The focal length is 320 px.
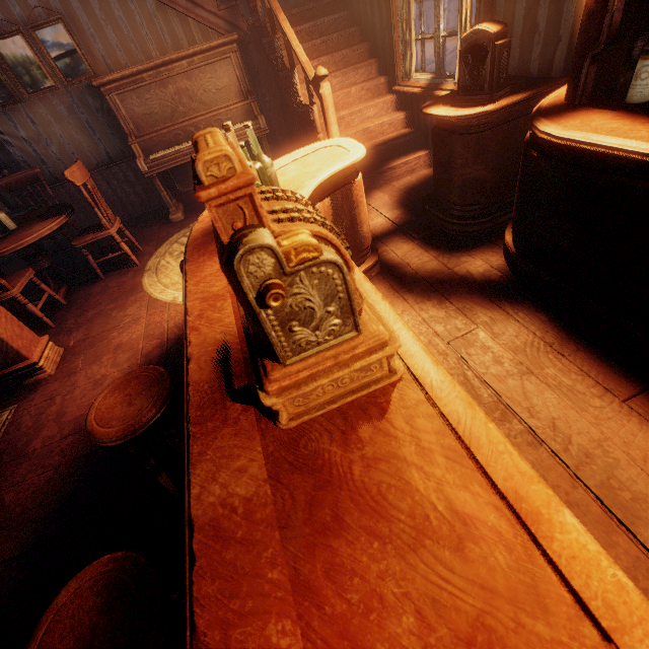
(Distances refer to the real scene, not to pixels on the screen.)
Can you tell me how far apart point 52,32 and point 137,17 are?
3.55ft

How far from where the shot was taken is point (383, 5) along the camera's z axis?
3.99 m

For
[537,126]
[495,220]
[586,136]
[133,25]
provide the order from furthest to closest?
[133,25], [495,220], [537,126], [586,136]

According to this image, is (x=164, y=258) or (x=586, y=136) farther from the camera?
(x=164, y=258)

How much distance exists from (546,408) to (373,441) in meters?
1.38

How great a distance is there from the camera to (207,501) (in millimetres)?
753

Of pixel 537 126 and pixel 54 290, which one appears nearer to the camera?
pixel 537 126

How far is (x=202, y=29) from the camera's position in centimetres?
468

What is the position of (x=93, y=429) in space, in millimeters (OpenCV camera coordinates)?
(-992, 451, 1396)

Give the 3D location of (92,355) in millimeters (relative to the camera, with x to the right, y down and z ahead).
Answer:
(-2159, 288, 3023)

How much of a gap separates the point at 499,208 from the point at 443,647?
314cm

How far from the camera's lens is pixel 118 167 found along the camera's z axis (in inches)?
208

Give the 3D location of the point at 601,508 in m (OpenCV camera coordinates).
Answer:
(1.16, 0.77, 1.35)

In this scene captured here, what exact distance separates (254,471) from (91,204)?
164 inches

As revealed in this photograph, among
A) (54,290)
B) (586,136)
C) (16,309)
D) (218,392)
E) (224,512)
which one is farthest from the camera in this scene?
(54,290)

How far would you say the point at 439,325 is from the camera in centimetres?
228

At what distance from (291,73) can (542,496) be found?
5.06m

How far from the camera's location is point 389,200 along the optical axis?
3803 mm

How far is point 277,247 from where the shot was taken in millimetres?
601

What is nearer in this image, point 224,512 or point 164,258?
point 224,512

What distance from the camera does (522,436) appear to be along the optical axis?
5.33 feet

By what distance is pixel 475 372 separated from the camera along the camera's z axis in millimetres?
1945

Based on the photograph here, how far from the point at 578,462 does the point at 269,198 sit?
1.73 m
